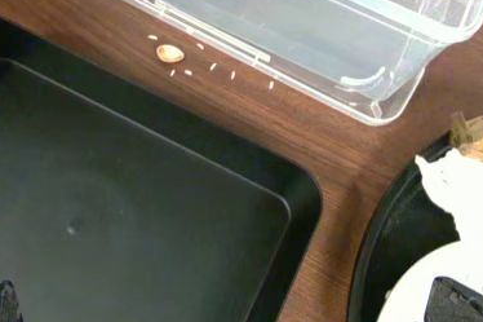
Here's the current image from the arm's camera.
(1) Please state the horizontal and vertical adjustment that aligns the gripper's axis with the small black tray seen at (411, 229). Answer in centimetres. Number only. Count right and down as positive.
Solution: [12.8, 10.3]
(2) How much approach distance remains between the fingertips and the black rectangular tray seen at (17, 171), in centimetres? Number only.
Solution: 17.5
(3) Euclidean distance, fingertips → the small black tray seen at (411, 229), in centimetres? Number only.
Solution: 23.4
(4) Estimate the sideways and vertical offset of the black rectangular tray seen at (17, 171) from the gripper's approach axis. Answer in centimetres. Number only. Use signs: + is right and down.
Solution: [-14.1, 6.2]
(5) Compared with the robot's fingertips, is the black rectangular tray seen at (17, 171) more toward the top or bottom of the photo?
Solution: top
